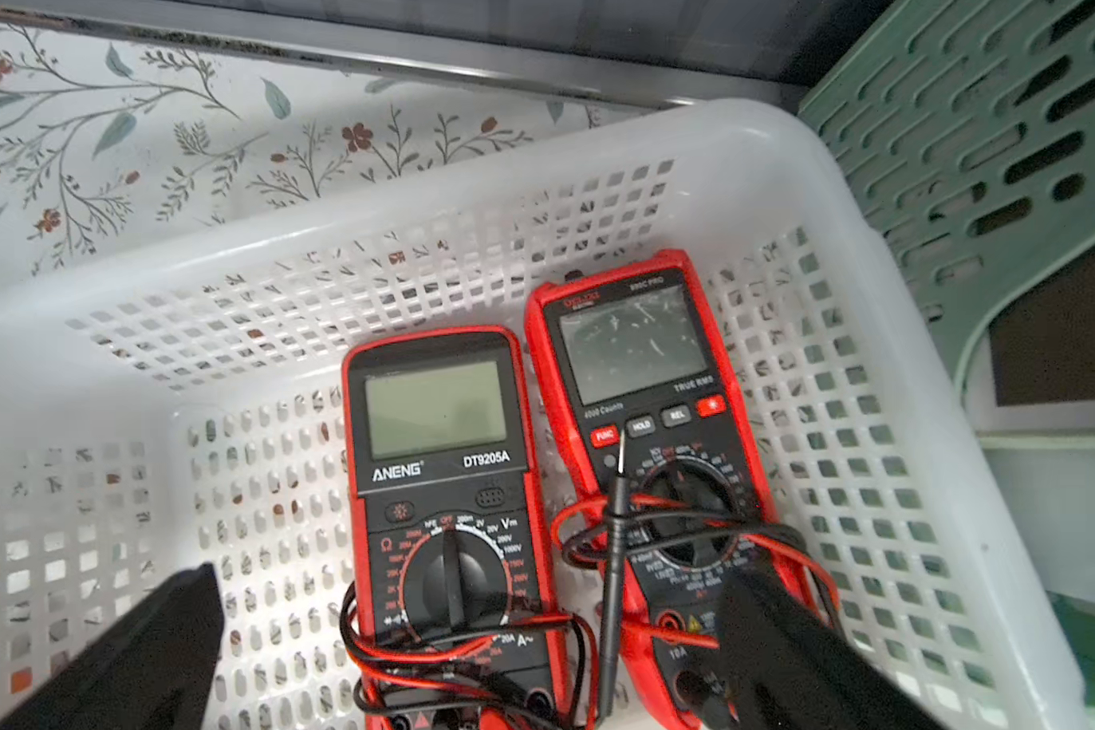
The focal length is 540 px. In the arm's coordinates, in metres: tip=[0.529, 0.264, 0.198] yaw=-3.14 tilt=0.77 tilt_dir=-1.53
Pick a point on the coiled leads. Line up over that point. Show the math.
Coiled leads: pixel (464, 667)
Spot straight below the gripper: (489, 529)
Gap right in the image: about -0.010 m
Gap up in the image: about -0.048 m
Image right, in the arm's axes = (cos(yaw), sin(yaw)) = (cos(-3.14), sin(-3.14)) = (-1.000, -0.002)
Image up, in the arm's axes = (-sin(yaw), cos(yaw)) = (0.002, -1.000)
Move = gap right * image right + gap up * image up = -0.010 * (-1.000, -0.002) + (-0.048) * (0.002, -1.000) = (0.010, 0.048) m
New position = tip + move = (0.529, 0.264) + (0.010, 0.048) = (0.539, 0.312) m
Distance to move = sqrt(0.010^2 + 0.048^2) = 0.049 m
Lined up already (within 0.02 m)? 0.049 >= 0.02, so no
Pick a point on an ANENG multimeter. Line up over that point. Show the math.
ANENG multimeter: pixel (444, 487)
Spot straight below the gripper: (489, 529)
Gap right in the image: about -0.020 m
Gap up in the image: about 0.017 m
Image right, in the arm's axes = (cos(yaw), sin(yaw)) = (cos(-3.14), sin(-3.14)) = (-1.000, -0.002)
Image up, in the arm's axes = (-sin(yaw), cos(yaw)) = (0.002, -1.000)
Move = gap right * image right + gap up * image up = -0.020 * (-1.000, -0.002) + 0.017 * (0.002, -1.000) = (0.020, -0.017) m
New position = tip + move = (0.529, 0.264) + (0.020, -0.017) = (0.549, 0.247) m
Distance to move = sqrt(0.020^2 + (-0.017)^2) = 0.026 m
Lined up already (within 0.02 m)? 0.026 >= 0.02, so no
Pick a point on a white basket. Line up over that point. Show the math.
White basket: pixel (312, 222)
Spot straight below the gripper: (489, 529)
Gap right in the image: about -0.066 m
Gap up in the image: about 0.104 m
Image right, in the arm's axes = (cos(yaw), sin(yaw)) = (cos(-3.14), sin(-3.14)) = (-1.000, -0.002)
Image up, in the arm's axes = (-sin(yaw), cos(yaw)) = (0.002, -1.000)
Move = gap right * image right + gap up * image up = -0.066 * (-1.000, -0.002) + 0.104 * (0.002, -1.000) = (0.066, -0.104) m
New position = tip + move = (0.529, 0.264) + (0.066, -0.104) = (0.595, 0.160) m
Distance to move = sqrt(0.066^2 + (-0.104)^2) = 0.123 m
Lined up already (within 0.02 m)? 0.123 >= 0.02, so no
